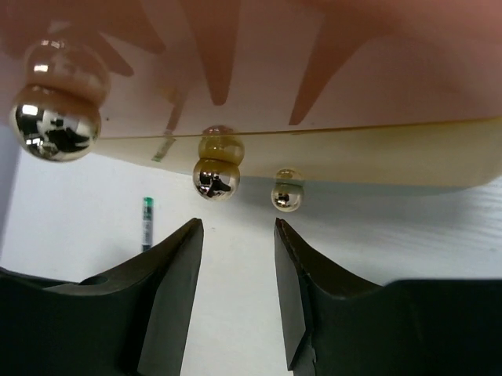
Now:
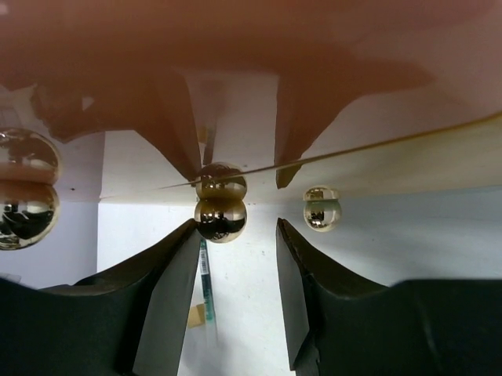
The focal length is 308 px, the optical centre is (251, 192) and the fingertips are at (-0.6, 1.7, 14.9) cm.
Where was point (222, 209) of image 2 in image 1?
[220, 172]
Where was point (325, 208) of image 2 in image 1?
[291, 191]
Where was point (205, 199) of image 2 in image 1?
[206, 159]
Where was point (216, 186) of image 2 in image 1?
[219, 147]
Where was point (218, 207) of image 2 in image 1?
[217, 170]
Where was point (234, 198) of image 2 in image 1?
[232, 163]
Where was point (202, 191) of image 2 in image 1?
[205, 150]
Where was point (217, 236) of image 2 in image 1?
[214, 195]
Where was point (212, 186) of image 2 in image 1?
[215, 147]
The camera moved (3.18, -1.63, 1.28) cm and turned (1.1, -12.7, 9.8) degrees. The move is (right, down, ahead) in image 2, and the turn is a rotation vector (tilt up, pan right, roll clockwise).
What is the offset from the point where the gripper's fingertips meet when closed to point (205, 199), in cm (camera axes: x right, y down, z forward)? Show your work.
Match in image 1: (206, 159)
Lens distortion: small
Without the rotation = (206, 159) rotated by (-1.1, 12.7, -9.8) degrees = (270, 167)
Disparity in x = 270 − 205 = 65 px
Pixels from centre = 270 − 251 = 19 px
Depth = (focal length × move right − pixels from centre × move ahead) ÷ disparity = (308 × 3.18 − 19 × 1.28) ÷ 65 = (979.44 − 24.32) ÷ 65 = 955.12 ÷ 65 = 14.7 cm
Right of the camera = (x − centre x) × depth ÷ focal length = (205 − 251) × 14.7 ÷ 308 = -2.2 cm
Down from the camera = (y − centre y) × depth ÷ focal length = (199 − 192) × 14.7 ÷ 308 = 0.3 cm
From the fingertips = (right, down, depth) − fingertips = (-2.2, 0.3, 14.7) − (-0.6, 1.7, 14.9) = (-1.6, -1.4, -0.2) cm
Would the fingertips close on that exact spot? maybe
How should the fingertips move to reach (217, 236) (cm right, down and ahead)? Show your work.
Match in image 1: (214, 195)
Lens distortion: small
Without the rotation = (214, 195) rotated by (-1.1, 12.7, -9.8) degrees = (284, 201)
Disparity in x = 284 − 217 = 67 px
Pixels from centre = 284 − 251 = 33 px
Depth = (focal length × move right − pixels from centre × move ahead) ÷ disparity = (308 × 3.18 − 33 × 1.28) ÷ 67 = (979.44 − 42.24) ÷ 67 = 937.2 ÷ 67 = 14.0 cm
Right of the camera = (x − centre x) × depth ÷ focal length = (217 − 251) × 14.0 ÷ 308 = -1.5 cm
Down from the camera = (y − centre y) × depth ÷ focal length = (236 − 192) × 14.0 ÷ 308 = 2.0 cm
From the fingertips = (right, down, depth) − fingertips = (-1.5, 2.0, 14.0) − (-0.6, 1.7, 14.9) = (-0.9, 0.3, -0.9) cm
Would the fingertips close on that exact spot? yes
